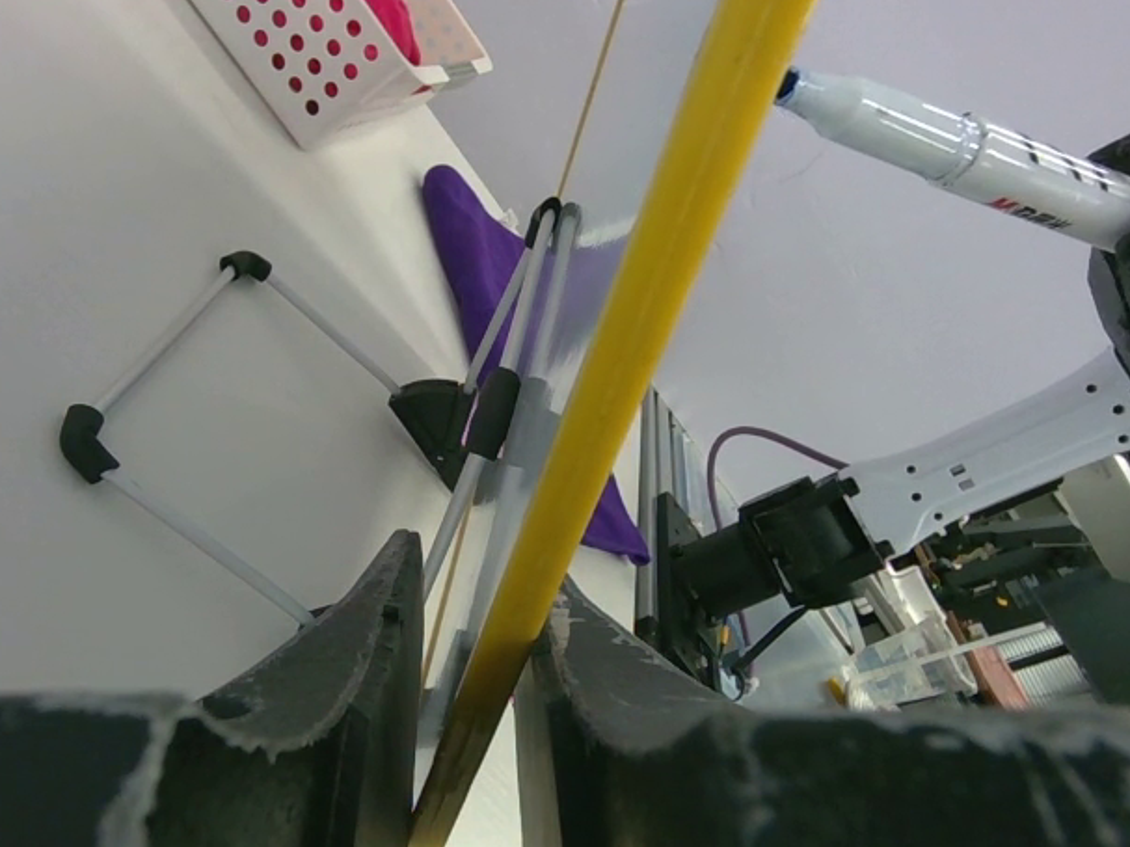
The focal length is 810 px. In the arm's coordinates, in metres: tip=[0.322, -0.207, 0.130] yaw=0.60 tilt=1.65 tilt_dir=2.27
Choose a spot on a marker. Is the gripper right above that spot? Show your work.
Marker: at (982, 159)
Spot straight below the gripper: (102, 750)
Error right in the image ≈ -0.008 m (as if seen from straight overhead; perspective puts the point's pixel right of the landing spot)
Error up in the image ≈ 0.004 m
Image right, in the arm's axes = (cos(yaw), sin(yaw)) = (cos(0.60), sin(0.60)) = (0.825, 0.565)
Image up, in the arm's axes = (-sin(yaw), cos(yaw)) = (-0.565, 0.825)
Move = error right × image right + error up × image up = -0.008 × (0.825, 0.565) + 0.004 × (-0.565, 0.825) = (-0.009, -0.001) m
Goal = tip + move = (0.322, -0.207) + (-0.009, -0.001) = (0.313, -0.208) m
Length of the move = √((-0.009)² + (-0.001)²) = 0.009 m
Lined up (within 0.02 m)? 0.009 < 0.02, so yes
